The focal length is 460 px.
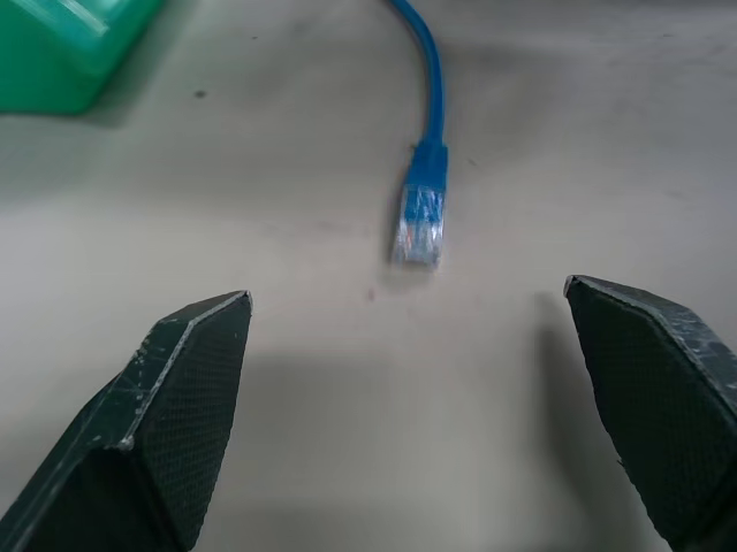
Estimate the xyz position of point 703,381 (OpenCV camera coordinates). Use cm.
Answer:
(4.6, 1.4, 6.1)

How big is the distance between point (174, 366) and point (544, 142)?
111 mm

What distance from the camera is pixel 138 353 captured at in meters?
0.068

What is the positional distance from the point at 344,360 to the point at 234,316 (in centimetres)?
2.8

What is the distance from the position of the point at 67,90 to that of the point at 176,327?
0.112 metres

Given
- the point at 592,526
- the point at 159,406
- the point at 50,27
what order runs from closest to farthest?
1. the point at 159,406
2. the point at 592,526
3. the point at 50,27

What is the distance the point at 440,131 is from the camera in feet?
0.419

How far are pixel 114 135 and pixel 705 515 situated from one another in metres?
0.170

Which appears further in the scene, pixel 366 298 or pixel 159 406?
pixel 366 298

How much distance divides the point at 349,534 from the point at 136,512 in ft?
0.130

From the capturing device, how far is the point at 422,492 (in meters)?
0.089

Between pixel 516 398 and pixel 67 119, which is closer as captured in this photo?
pixel 516 398

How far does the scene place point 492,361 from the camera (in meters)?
0.102

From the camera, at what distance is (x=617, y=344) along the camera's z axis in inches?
3.15

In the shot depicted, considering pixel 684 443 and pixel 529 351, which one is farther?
pixel 529 351

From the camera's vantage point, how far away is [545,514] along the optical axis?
86 millimetres

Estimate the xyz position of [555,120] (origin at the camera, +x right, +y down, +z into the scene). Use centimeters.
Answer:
(5.4, -4.6, 13.0)

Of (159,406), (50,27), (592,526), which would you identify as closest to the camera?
(159,406)

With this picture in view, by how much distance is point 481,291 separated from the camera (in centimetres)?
11.0

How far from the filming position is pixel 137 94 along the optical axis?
15.2 centimetres

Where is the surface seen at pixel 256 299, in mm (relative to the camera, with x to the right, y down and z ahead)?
(-27, 5, 111)

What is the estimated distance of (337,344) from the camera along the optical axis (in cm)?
10.5
